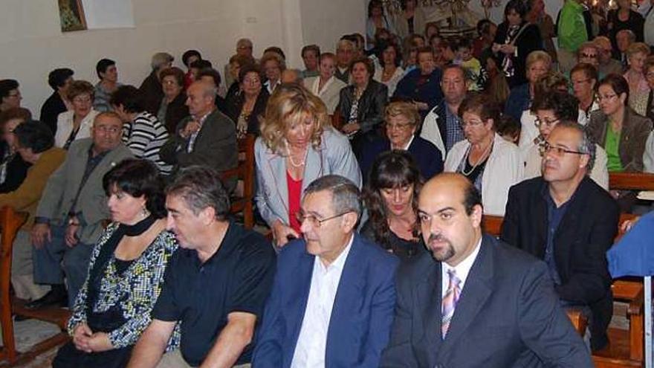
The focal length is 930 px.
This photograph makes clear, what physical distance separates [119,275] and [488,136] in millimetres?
2226

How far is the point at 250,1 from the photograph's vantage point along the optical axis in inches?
453

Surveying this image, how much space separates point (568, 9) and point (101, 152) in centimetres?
733

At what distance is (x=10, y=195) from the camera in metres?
5.84

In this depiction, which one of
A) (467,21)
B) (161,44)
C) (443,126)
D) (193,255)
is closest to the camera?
(193,255)

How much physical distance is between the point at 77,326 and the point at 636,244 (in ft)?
7.51

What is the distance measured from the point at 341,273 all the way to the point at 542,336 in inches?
31.7

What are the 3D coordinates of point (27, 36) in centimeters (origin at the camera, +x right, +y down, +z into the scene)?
(-281, -139, 873)

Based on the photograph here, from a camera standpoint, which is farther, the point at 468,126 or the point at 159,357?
the point at 468,126

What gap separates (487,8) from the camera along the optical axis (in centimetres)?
1522

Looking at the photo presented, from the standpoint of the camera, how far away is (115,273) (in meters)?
3.88

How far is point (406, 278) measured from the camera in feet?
10.2

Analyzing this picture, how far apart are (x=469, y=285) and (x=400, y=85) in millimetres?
6395

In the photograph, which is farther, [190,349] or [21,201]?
[21,201]

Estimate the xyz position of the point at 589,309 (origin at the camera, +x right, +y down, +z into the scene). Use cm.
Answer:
(106, 51, 374)

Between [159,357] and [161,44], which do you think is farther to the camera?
[161,44]

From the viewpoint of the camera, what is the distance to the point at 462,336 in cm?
286

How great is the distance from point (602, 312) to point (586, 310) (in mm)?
82

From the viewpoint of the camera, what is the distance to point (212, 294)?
11.5ft

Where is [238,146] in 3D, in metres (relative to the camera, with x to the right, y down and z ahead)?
(-0.65, -0.28, 6.88)

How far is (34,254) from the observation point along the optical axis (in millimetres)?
5746

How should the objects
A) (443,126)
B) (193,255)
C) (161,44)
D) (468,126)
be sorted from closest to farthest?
(193,255)
(468,126)
(443,126)
(161,44)

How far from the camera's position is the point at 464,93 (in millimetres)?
6449
